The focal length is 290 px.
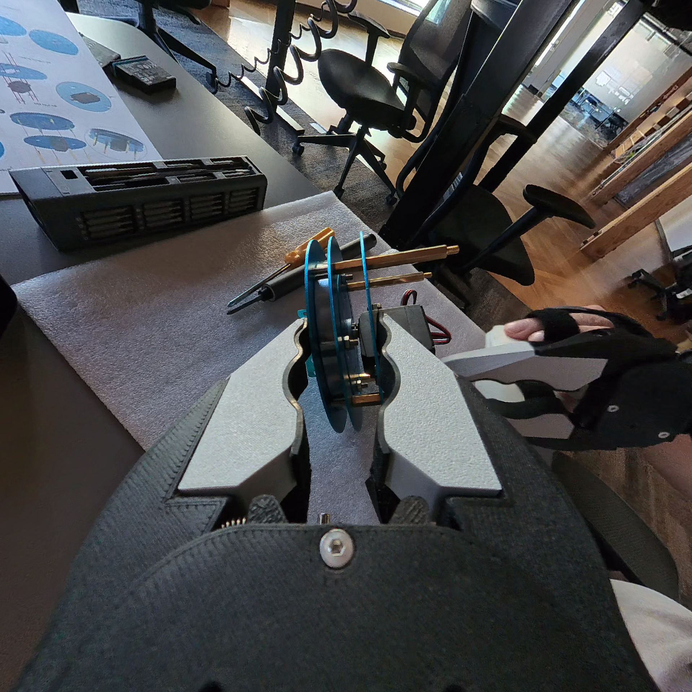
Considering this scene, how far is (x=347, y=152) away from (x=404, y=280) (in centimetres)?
224.6

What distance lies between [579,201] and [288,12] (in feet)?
14.094

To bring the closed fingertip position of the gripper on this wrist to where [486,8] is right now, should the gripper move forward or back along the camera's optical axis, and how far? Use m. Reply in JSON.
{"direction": "forward", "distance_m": 0.514}

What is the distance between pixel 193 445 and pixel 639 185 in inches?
294.26

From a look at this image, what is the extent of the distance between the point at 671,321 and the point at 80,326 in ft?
14.530

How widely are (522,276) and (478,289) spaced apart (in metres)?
0.708

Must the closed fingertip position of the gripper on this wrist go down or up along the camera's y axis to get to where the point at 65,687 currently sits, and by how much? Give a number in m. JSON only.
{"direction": "down", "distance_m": 0.058}

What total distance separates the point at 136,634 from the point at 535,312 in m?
0.238

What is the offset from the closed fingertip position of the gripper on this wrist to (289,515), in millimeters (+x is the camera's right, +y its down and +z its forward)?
(-33, 114, 18)

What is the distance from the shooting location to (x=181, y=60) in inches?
67.69

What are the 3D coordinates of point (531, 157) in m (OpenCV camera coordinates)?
(2.561, -2.596, 4.003)

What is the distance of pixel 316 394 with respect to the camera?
0.716 feet

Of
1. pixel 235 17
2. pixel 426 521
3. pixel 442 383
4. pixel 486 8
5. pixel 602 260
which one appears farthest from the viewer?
pixel 602 260

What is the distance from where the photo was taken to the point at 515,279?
107.3 centimetres

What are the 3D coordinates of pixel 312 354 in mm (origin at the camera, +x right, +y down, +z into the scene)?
(-15, 4, 128)

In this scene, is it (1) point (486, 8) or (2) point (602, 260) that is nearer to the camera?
(1) point (486, 8)

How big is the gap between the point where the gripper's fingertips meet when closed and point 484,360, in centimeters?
10.3

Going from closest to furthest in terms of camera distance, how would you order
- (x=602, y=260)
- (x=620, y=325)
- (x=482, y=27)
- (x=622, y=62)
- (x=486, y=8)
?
(x=620, y=325) < (x=486, y=8) < (x=482, y=27) < (x=602, y=260) < (x=622, y=62)

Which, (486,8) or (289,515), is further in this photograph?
(486,8)

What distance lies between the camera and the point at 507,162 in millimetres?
1335

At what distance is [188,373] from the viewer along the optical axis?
192 mm

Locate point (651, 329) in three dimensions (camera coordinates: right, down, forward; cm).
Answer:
(271.9, -14.3, 258.7)

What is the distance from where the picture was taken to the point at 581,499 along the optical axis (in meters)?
0.403

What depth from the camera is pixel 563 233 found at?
300.2 cm

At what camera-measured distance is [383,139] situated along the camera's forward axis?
2.342 metres

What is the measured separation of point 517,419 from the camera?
0.206m
